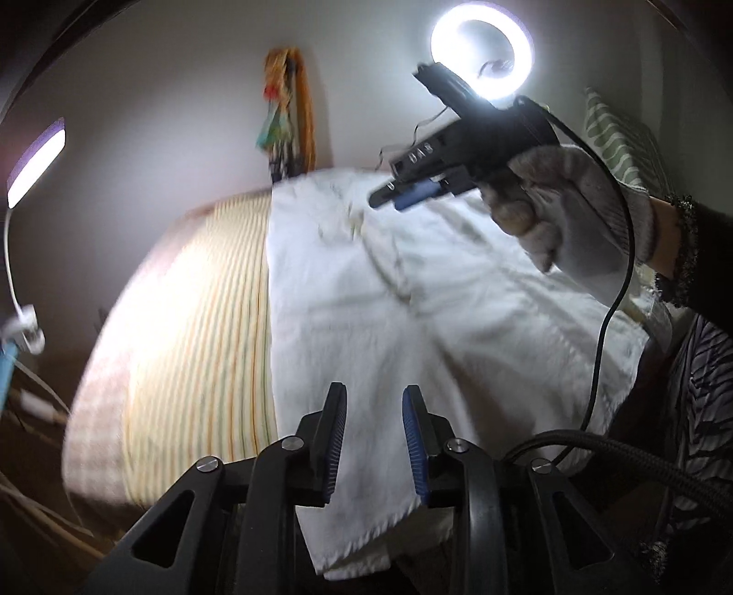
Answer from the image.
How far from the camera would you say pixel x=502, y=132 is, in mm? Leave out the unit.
147
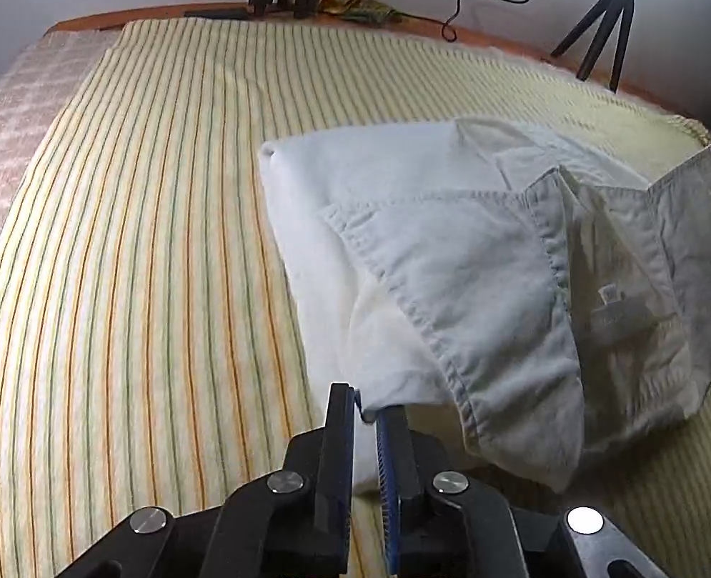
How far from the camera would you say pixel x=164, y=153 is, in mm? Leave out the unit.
240
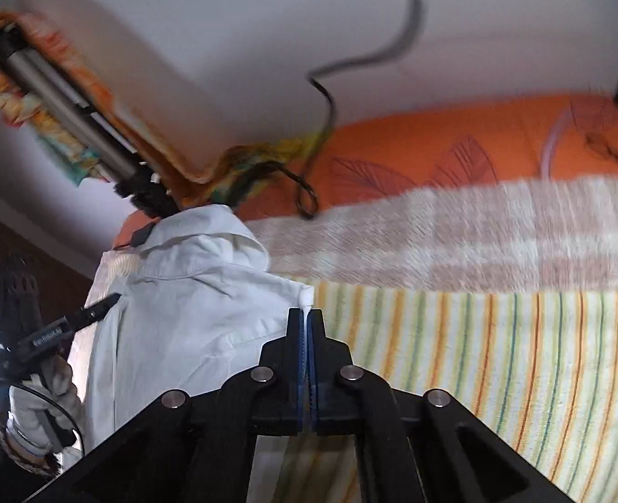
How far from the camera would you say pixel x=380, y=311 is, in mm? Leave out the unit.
119
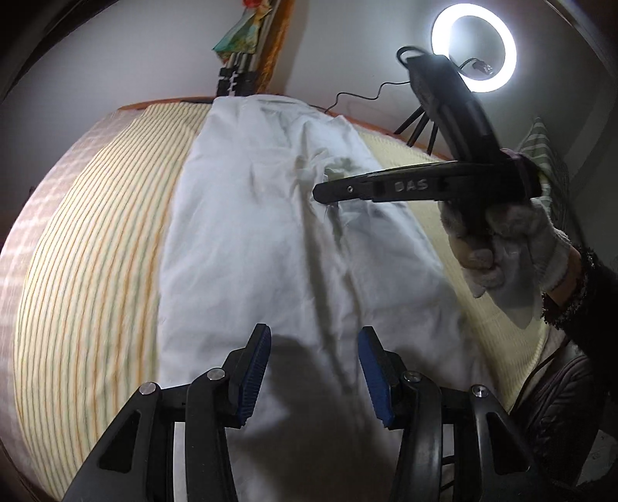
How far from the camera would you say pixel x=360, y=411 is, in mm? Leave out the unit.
117
